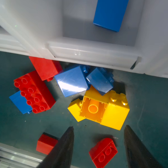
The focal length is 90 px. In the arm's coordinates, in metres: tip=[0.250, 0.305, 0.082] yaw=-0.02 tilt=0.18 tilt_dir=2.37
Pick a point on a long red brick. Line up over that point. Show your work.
Long red brick: at (35, 93)
Where the gripper would land: (98, 110)
Offset right in the image: about -0.105 m
Offset up in the image: about 0.008 m
Image right, in the arm's axes = (cos(yaw), sin(yaw)) = (cos(-0.02), sin(-0.02)) = (1.000, -0.020)
Image up, in the arm's axes = (-sin(yaw), cos(yaw)) = (0.020, 1.000)
Move = offset right * image right + offset up * image up = -0.105 * (1.000, -0.020) + 0.008 * (0.020, 1.000) = (-0.105, 0.010) m
New position = tip + move = (0.250, 0.305) + (-0.105, 0.010) = (0.145, 0.315) m
Length of the move = sqrt((-0.105)^2 + 0.010^2) = 0.105 m
Lined up already (within 0.02 m)? 0.105 >= 0.02, so no
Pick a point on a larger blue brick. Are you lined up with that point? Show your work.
Larger blue brick: at (72, 83)
Where the gripper would land: (98, 110)
Offset right in the image: about -0.036 m
Offset up in the image: about 0.033 m
Image right, in the arm's axes = (cos(yaw), sin(yaw)) = (cos(-0.02), sin(-0.02)) = (1.000, -0.020)
Image up, in the arm's axes = (-sin(yaw), cos(yaw)) = (0.020, 1.000)
Move = offset right * image right + offset up * image up = -0.036 * (1.000, -0.020) + 0.033 * (0.020, 1.000) = (-0.035, 0.034) m
New position = tip + move = (0.250, 0.305) + (-0.035, 0.034) = (0.215, 0.339) m
Length of the move = sqrt((-0.035)^2 + 0.034^2) = 0.049 m
Lined up (within 0.02 m)? 0.049 >= 0.02, so no
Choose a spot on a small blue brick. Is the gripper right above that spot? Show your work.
Small blue brick: at (100, 81)
Where the gripper would land: (98, 110)
Offset right in the image: about 0.001 m
Offset up in the image: about 0.037 m
Image right, in the arm's axes = (cos(yaw), sin(yaw)) = (cos(-0.02), sin(-0.02)) = (1.000, -0.020)
Image up, in the arm's axes = (-sin(yaw), cos(yaw)) = (0.020, 1.000)
Move = offset right * image right + offset up * image up = 0.001 * (1.000, -0.020) + 0.037 * (0.020, 1.000) = (0.002, 0.037) m
New position = tip + move = (0.250, 0.305) + (0.002, 0.037) = (0.252, 0.342) m
Length of the move = sqrt(0.002^2 + 0.037^2) = 0.037 m
Lined up (within 0.02 m)? 0.037 >= 0.02, so no
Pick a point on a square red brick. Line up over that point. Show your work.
Square red brick: at (45, 68)
Where the gripper would land: (98, 110)
Offset right in the image: about -0.082 m
Offset up in the image: about 0.046 m
Image right, in the arm's axes = (cos(yaw), sin(yaw)) = (cos(-0.02), sin(-0.02)) = (1.000, -0.020)
Image up, in the arm's axes = (-sin(yaw), cos(yaw)) = (0.020, 1.000)
Move = offset right * image right + offset up * image up = -0.082 * (1.000, -0.020) + 0.046 * (0.020, 1.000) = (-0.081, 0.048) m
New position = tip + move = (0.250, 0.305) + (-0.081, 0.048) = (0.169, 0.353) m
Length of the move = sqrt((-0.081)^2 + 0.048^2) = 0.094 m
Lined up already (within 0.02 m)? 0.094 >= 0.02, so no
